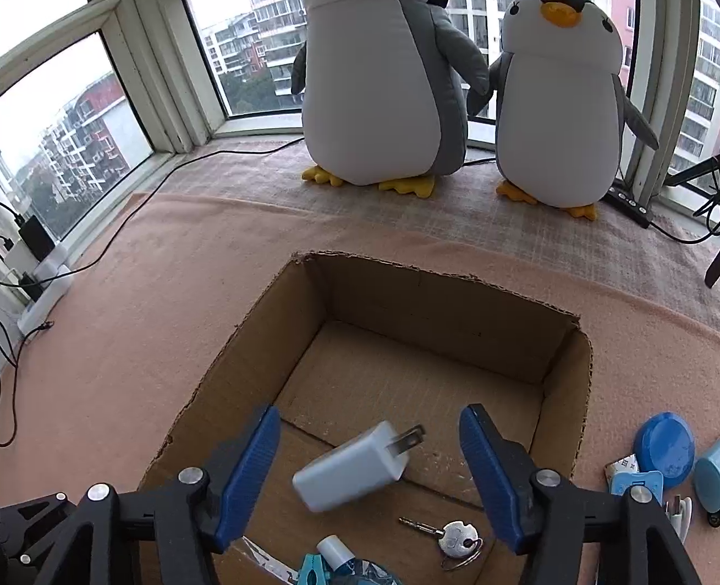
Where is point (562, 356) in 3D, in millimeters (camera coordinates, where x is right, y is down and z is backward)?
(104, 31, -151)

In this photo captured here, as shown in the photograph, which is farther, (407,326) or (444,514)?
(407,326)

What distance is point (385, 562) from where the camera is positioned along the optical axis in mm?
133

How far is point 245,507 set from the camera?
2.78 inches

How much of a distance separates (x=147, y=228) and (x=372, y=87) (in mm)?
343

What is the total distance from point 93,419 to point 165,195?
1.154 feet

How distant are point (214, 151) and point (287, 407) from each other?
493 mm

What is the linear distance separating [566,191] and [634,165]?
12.3 cm

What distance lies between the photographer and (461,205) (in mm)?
305

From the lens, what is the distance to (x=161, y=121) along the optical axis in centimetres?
49.8

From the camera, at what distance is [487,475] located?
7.5 cm

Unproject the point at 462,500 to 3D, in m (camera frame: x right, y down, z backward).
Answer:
(0.053, 0.107, -0.147)

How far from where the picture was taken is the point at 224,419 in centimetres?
16.8

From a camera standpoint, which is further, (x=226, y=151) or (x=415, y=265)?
(x=226, y=151)

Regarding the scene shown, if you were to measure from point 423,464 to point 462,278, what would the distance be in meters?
0.100

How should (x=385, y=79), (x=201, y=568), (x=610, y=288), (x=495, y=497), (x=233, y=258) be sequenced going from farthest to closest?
(x=233, y=258) → (x=385, y=79) → (x=610, y=288) → (x=495, y=497) → (x=201, y=568)

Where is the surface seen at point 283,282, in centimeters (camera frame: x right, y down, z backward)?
(-4.3, -0.6, -19.0)

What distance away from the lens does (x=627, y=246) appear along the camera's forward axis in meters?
0.243

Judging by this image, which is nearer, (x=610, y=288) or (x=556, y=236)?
(x=610, y=288)

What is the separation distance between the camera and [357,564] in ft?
0.411

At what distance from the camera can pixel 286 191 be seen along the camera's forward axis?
373 mm

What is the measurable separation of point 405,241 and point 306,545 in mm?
234

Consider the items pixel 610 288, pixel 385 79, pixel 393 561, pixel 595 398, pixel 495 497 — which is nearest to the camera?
pixel 495 497
